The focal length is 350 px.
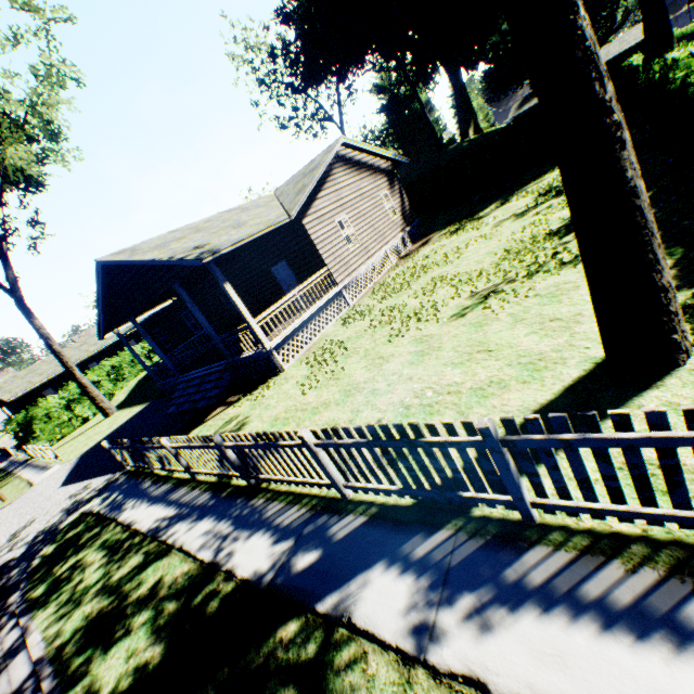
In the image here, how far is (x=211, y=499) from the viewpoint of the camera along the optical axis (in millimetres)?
6945

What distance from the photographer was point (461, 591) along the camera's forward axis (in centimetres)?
315

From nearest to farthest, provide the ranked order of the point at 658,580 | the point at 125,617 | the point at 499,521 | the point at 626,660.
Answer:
the point at 626,660
the point at 658,580
the point at 499,521
the point at 125,617

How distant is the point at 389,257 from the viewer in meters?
19.0

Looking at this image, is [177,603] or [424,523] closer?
[424,523]

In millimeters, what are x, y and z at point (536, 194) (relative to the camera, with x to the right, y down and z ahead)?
(8687, -6994, 15930)

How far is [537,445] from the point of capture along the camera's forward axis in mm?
2926

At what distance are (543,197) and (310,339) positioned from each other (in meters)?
11.4

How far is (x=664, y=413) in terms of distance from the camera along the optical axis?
7.64 ft

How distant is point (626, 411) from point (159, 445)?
29.5ft

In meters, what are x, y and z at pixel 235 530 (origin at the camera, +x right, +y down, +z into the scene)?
(-1.81, 3.00, 5.66)

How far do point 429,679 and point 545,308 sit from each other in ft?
20.5

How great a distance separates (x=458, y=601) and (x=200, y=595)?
3656 millimetres

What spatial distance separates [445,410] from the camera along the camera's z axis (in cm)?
571

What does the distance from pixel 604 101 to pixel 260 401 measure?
9987 mm

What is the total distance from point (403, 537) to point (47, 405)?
110ft

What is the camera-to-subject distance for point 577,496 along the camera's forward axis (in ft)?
11.3

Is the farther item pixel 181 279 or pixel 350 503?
pixel 181 279

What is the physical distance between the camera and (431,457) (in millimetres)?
3752

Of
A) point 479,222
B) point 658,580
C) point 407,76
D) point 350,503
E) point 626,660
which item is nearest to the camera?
point 626,660

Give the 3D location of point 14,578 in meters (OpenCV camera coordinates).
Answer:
(-8.44, 5.88, 8.81)

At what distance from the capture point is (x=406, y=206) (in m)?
21.6

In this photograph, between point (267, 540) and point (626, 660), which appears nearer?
point (626, 660)
